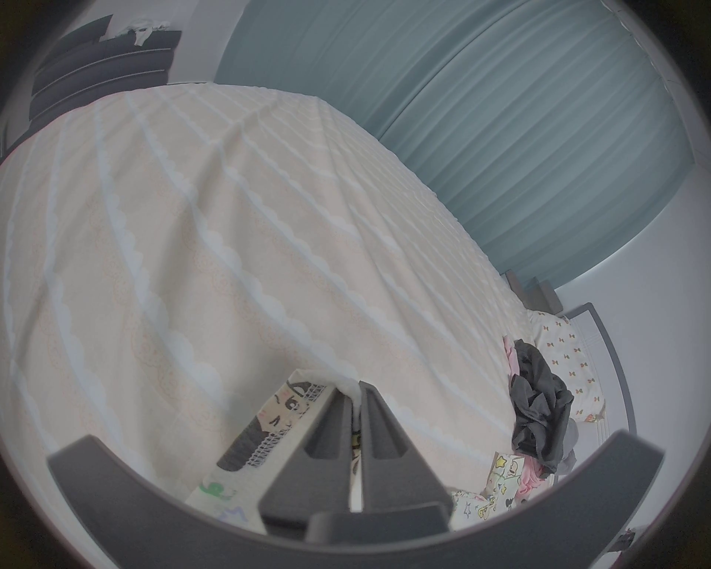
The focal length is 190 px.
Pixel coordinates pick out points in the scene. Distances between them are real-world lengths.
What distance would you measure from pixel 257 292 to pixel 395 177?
1.942 feet

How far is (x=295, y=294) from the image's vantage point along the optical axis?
174 millimetres

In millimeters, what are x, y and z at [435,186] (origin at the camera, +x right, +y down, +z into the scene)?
(497, -602, 1046)

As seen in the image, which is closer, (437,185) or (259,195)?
(259,195)

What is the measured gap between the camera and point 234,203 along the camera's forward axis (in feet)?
0.581

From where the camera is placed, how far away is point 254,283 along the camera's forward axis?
0.154 meters

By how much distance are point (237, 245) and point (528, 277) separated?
1827mm

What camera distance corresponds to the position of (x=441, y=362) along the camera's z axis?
249 millimetres

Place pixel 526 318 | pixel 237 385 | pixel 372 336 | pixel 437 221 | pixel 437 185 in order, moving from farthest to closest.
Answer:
pixel 437 185 > pixel 526 318 > pixel 437 221 > pixel 372 336 > pixel 237 385

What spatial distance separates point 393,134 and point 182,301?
4.178 ft

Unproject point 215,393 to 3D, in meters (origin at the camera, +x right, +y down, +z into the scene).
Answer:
(-0.091, 0.071, 0.099)

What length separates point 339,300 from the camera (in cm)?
19.9

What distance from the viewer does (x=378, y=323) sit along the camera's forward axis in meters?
0.214

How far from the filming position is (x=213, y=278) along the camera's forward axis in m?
0.133

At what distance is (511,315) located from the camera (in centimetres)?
64.5

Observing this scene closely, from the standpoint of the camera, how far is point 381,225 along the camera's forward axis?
0.329 metres

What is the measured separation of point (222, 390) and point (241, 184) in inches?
8.55

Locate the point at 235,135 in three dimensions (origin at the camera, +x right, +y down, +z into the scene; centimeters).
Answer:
(-18.8, -23.8, 22.7)

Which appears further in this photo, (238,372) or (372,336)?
(372,336)

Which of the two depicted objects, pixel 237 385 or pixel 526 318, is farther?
pixel 526 318

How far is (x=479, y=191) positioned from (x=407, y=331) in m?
1.169

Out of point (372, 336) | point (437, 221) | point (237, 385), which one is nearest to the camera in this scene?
point (237, 385)

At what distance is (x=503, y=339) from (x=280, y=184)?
663 mm
